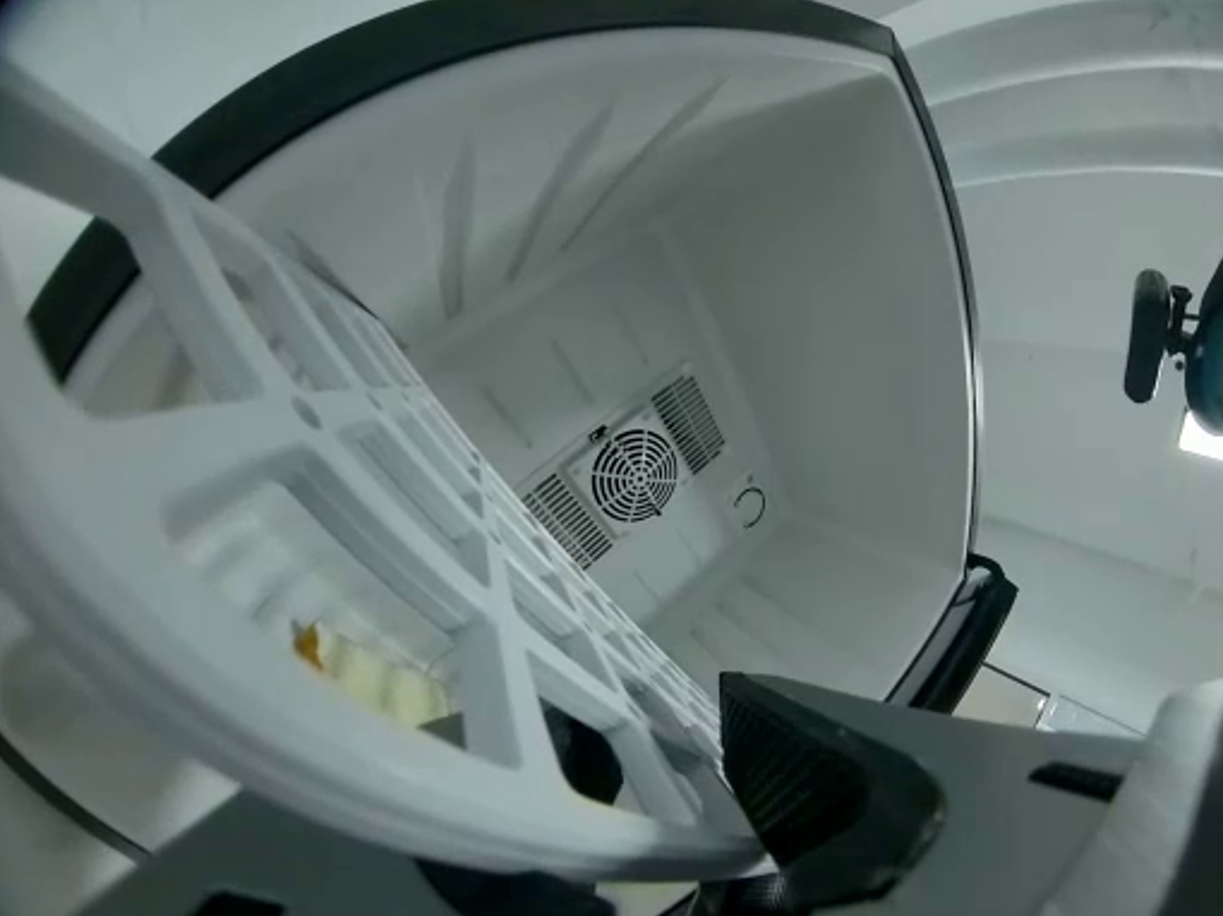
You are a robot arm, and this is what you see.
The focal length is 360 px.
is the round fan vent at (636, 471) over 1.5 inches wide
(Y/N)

Y

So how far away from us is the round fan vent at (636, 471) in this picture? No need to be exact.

12 inches

